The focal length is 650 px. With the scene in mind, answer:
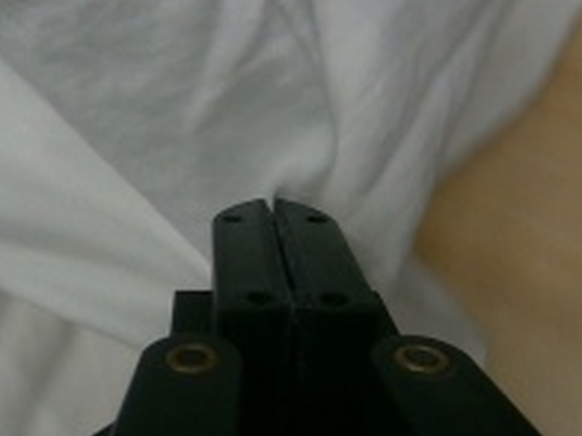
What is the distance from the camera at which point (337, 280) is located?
0.282ft

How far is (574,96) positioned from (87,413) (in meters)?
0.160

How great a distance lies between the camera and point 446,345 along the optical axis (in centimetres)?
7.7

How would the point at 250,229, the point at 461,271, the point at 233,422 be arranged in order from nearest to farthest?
the point at 233,422
the point at 250,229
the point at 461,271

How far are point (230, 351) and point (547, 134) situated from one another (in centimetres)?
14.3

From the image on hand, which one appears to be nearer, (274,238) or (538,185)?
(274,238)

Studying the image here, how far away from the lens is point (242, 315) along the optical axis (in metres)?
0.078

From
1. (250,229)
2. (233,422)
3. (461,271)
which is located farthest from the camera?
(461,271)

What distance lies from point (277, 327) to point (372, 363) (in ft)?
0.041

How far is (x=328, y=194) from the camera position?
0.524 feet

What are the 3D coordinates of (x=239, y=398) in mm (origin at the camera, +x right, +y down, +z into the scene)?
(-5, 19, 66)

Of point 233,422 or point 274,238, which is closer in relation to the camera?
point 233,422

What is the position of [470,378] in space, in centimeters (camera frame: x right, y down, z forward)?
(1.9, 1.7, 7.2)

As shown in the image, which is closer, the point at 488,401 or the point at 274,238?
the point at 488,401

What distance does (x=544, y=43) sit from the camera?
8.08 inches

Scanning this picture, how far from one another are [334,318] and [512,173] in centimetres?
11.7

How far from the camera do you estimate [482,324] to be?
15.7 cm

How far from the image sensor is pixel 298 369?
8.0 centimetres

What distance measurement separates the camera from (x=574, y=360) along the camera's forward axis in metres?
0.153

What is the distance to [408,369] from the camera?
73mm

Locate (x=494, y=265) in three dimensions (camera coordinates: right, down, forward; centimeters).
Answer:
(4.9, 1.2, 16.6)

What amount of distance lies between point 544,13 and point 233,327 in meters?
0.175

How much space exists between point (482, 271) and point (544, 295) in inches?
0.58
